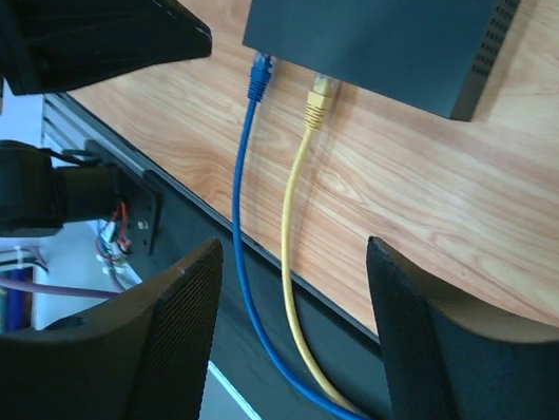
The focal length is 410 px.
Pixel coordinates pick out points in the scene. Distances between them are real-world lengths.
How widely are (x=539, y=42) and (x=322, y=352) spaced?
0.221 metres

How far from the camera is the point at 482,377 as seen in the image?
0.059 m

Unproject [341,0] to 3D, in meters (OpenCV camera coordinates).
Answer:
(0.033, -0.112, 0.213)

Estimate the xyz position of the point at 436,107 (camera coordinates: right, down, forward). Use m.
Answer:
(0.071, -0.047, 0.182)

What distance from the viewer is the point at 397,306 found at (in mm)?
109

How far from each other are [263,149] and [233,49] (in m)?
0.087

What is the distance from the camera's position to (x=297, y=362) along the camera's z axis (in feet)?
0.982

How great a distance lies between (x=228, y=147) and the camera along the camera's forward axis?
0.340m

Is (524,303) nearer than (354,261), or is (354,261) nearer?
(524,303)

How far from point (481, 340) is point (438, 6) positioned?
6.47 inches

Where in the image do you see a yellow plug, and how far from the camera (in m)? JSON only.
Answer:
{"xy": [319, 103], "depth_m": 0.243}

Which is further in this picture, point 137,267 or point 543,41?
point 137,267

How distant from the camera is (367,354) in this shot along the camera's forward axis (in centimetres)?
25.3

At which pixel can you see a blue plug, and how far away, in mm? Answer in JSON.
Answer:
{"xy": [258, 75], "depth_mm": 279}

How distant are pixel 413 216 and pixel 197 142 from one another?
0.722 feet

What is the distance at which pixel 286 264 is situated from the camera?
291mm

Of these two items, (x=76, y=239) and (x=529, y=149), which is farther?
(x=76, y=239)

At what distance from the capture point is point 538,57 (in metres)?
0.170

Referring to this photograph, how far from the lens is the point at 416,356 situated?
0.305 ft

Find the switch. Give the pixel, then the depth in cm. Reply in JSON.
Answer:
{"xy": [387, 10], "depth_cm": 19.4}
